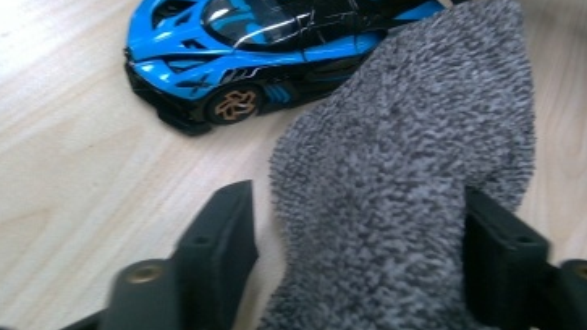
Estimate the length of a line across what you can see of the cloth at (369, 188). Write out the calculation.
Real size: about 7.0 cm
Opposite edges: (272, 188), (526, 188)
Size in the image = 526 - 272 = 254 px
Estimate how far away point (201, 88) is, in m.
0.126
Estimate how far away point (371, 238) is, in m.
0.065
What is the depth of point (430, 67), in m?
0.088
